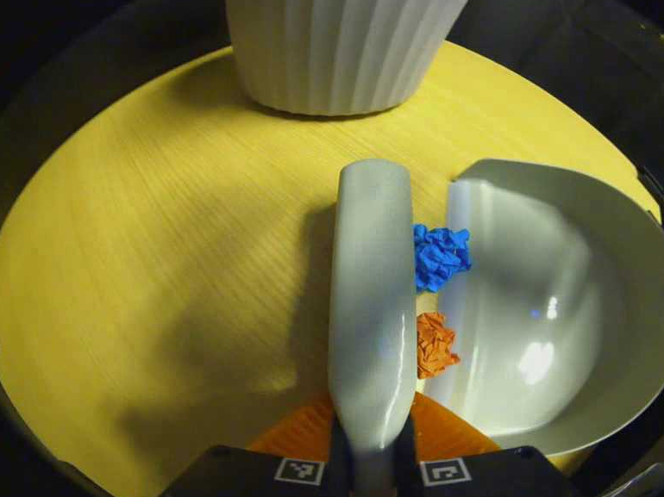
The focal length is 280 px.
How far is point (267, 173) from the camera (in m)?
0.182
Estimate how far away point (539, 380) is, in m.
0.160
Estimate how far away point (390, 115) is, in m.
0.211
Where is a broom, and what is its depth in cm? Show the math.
Position in the image: (374, 295)
Opposite edges: (328, 365), (416, 365)
Size in the image = 416 - 328 = 88 px
True size ≈ 3.6 cm
Depth = focal length × true size / size in the image = 280 × 3.6 / 88 = 11.5 cm
